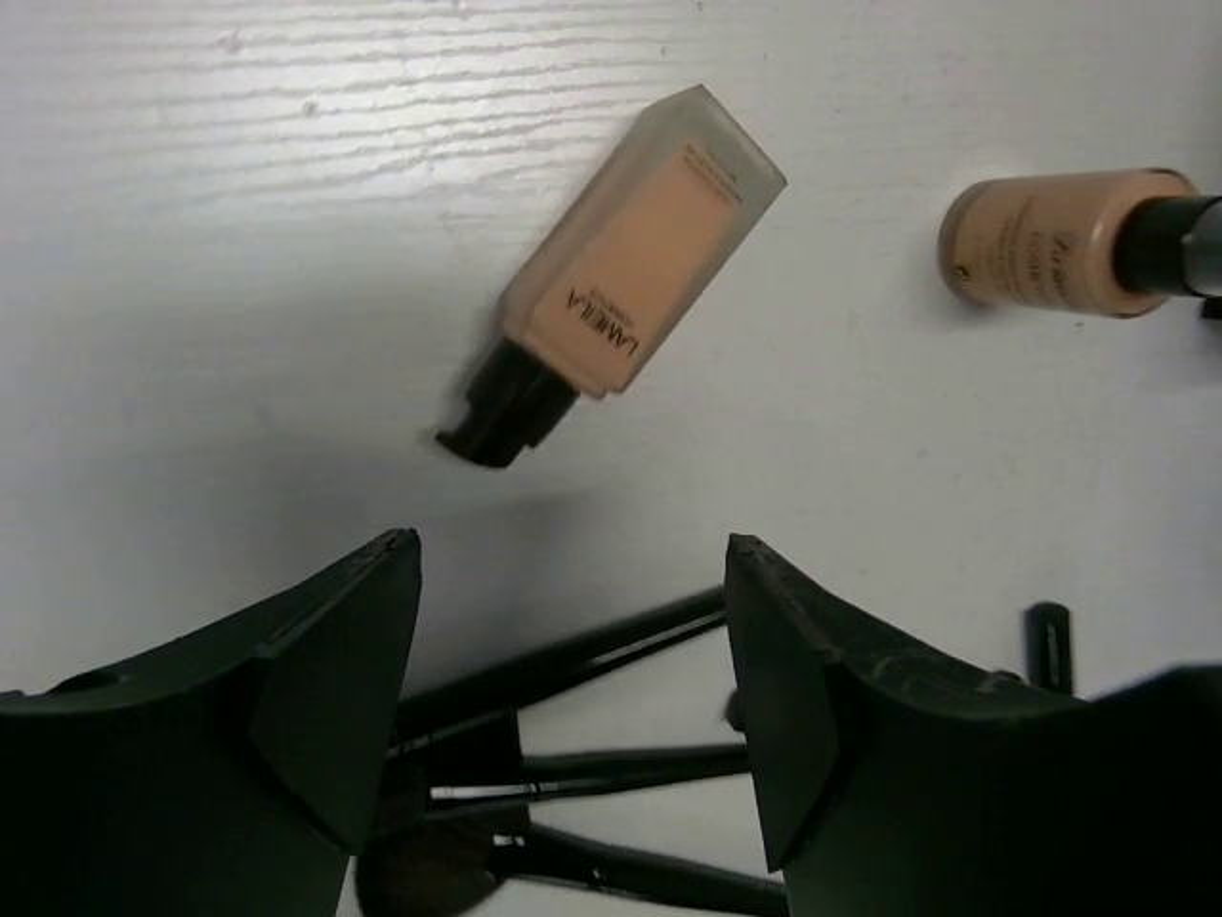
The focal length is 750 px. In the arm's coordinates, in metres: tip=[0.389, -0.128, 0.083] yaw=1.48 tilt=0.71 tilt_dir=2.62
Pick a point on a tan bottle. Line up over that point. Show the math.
Tan bottle: at (684, 186)
Where the gripper would land: (501, 472)
Gap right in the picture ~ 0.036 m
Gap up in the picture ~ 0.072 m
Picture right, in the arm's axes = (cos(yaw), sin(yaw)) = (cos(1.48), sin(1.48)) = (0.091, 0.996)
Picture up, in the arm's axes = (-sin(yaw), cos(yaw)) = (-0.996, 0.091)
Move = gap right * picture right + gap up * picture up = 0.036 * (0.091, 0.996) + 0.072 * (-0.996, 0.091) = (-0.068, 0.042) m
New position = tip + move = (0.389, -0.128) + (-0.068, 0.042) = (0.321, -0.086) m
Distance to move = sqrt((-0.068)**2 + 0.042**2) = 0.080 m
Lined up to begin with (within 0.02 m)? 0.080 >= 0.02, so no
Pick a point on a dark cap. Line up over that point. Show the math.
Dark cap: at (520, 396)
Where the gripper would land: (501, 472)
Gap right in the picture ~ -0.001 m
Gap up in the picture ~ 0.025 m
Picture right, in the arm's axes = (cos(yaw), sin(yaw)) = (cos(1.48), sin(1.48)) = (0.091, 0.996)
Picture up, in the arm's axes = (-sin(yaw), cos(yaw)) = (-0.996, 0.091)
Move = gap right * picture right + gap up * picture up = -0.001 * (0.091, 0.996) + 0.025 * (-0.996, 0.091) = (-0.025, 0.001) m
New position = tip + move = (0.389, -0.128) + (-0.025, 0.001) = (0.364, -0.127) m
Distance to move = sqrt((-0.025)**2 + 0.001**2) = 0.025 m
Lined up to begin with (within 0.02 m)? 0.025 >= 0.02, so no
